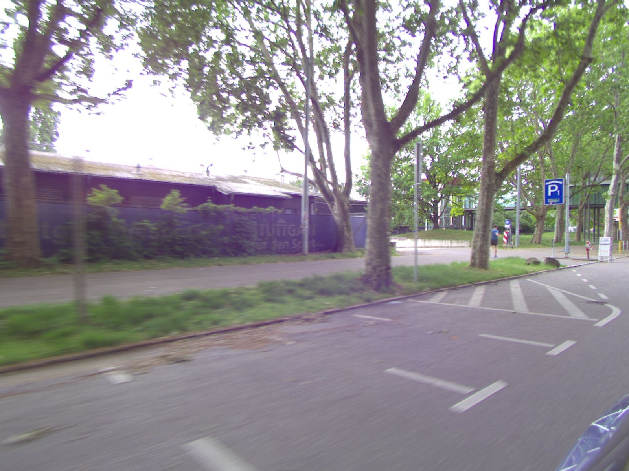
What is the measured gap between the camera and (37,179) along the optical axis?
16018mm

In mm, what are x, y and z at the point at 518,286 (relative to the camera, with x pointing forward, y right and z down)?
(12257, 6177, 1493)

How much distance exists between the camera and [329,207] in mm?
20964

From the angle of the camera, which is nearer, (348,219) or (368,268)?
(368,268)

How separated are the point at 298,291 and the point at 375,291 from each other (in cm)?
210

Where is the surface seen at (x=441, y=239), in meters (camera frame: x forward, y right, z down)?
(35.84, 11.37, 0.30)

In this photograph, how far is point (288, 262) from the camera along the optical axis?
51.6 ft

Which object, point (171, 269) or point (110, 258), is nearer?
point (171, 269)

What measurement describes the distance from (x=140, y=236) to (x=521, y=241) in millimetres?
38394

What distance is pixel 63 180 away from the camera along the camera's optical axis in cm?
1670

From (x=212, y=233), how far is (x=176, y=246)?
174cm

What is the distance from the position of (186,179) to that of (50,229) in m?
9.53

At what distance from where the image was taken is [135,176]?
62.4 feet

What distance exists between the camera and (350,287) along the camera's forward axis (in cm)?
1031

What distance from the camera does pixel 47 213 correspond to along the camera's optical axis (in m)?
12.2

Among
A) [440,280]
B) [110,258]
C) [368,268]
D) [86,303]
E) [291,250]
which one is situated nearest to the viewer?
[86,303]

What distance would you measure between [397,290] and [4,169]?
11309 mm

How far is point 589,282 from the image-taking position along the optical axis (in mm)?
12728

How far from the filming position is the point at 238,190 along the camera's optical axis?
21.0 m

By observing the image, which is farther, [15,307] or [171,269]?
[171,269]

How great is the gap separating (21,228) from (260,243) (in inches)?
373

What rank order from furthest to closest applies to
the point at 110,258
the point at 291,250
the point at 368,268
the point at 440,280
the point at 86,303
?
the point at 291,250, the point at 110,258, the point at 440,280, the point at 368,268, the point at 86,303

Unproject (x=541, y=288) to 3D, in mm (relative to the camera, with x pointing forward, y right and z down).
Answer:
(11665, 6500, 1468)
